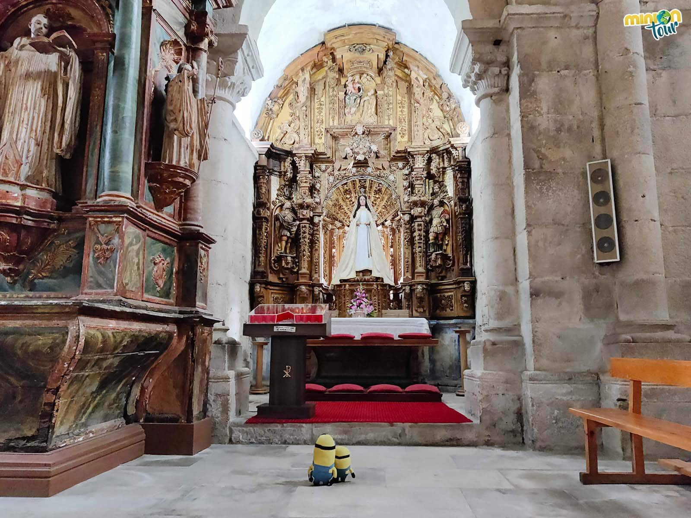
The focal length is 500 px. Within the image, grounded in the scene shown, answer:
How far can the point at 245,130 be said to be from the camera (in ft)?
27.4

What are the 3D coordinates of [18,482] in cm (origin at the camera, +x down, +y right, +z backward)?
(134, -195, -299)

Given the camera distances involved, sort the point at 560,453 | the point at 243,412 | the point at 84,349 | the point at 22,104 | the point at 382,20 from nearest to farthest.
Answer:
the point at 84,349
the point at 22,104
the point at 560,453
the point at 243,412
the point at 382,20

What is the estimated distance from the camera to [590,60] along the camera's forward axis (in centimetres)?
511

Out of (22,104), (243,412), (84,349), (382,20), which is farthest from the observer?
(382,20)

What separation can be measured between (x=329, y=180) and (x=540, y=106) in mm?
5200

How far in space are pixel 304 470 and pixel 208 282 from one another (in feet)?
8.04

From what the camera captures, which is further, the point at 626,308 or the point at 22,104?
the point at 626,308

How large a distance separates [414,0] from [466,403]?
6.91 meters

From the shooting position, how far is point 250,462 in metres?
3.96

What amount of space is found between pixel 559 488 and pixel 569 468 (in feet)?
2.22

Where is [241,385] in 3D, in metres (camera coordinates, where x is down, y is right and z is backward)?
(1.33, -1.09, -5.25)

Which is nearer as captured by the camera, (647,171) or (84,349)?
(84,349)

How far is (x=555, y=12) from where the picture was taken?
5.14 m

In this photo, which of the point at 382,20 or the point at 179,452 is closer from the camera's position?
the point at 179,452

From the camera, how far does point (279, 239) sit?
9148mm

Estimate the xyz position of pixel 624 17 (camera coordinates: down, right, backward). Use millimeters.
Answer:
(-2401, 2774, -4973)

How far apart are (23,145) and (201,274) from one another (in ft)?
5.57

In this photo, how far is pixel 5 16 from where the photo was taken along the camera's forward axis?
392 cm

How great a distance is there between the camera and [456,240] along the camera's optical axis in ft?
29.0

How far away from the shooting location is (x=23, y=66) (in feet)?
12.1

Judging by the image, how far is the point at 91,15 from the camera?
399 centimetres

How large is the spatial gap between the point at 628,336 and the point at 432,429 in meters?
1.93
